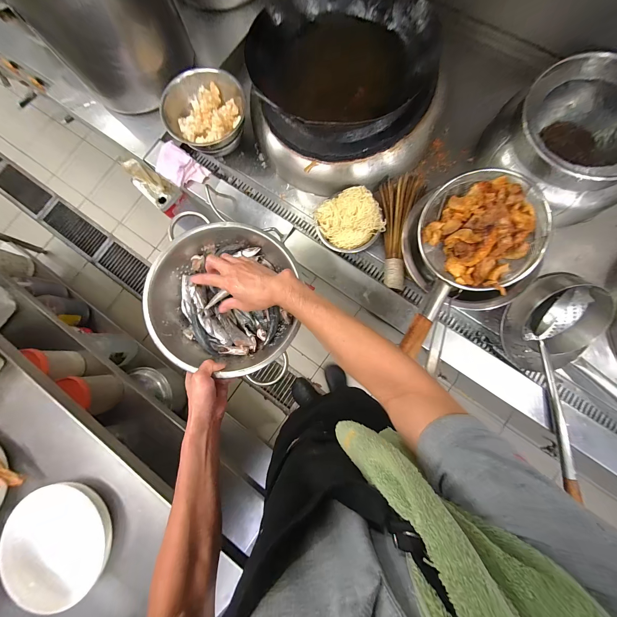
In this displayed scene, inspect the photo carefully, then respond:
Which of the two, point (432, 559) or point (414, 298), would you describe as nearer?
point (432, 559)

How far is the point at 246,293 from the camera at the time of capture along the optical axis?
0.411 metres

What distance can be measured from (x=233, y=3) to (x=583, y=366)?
137.6 cm

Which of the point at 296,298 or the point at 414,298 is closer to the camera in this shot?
the point at 296,298

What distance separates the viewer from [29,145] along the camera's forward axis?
156.5 centimetres

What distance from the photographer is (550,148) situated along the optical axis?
0.572 m

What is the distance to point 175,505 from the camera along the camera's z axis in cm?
35.1

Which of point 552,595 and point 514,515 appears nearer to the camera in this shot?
point 552,595

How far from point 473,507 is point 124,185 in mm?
1968

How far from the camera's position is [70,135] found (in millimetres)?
1528

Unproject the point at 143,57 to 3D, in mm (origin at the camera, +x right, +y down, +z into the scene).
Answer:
(-420, -641, 672)

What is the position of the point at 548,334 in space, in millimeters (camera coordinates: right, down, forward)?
(575, 62, 630)

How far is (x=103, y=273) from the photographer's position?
4.797 feet

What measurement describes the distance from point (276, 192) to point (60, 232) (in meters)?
1.521

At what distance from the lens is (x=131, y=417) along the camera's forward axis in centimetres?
91.5

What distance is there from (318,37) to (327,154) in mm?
275

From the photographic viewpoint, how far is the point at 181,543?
1.083 ft

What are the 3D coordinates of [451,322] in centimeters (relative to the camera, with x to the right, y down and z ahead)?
(36.1, 3.4, 66.6)

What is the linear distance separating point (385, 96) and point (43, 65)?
124.5 cm

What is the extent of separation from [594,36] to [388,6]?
0.485 metres

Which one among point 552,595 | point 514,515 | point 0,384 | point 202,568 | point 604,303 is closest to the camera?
point 552,595

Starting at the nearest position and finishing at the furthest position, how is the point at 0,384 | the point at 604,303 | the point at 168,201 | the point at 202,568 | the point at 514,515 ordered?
the point at 514,515 < the point at 202,568 < the point at 604,303 < the point at 0,384 < the point at 168,201

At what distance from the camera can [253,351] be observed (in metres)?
0.494
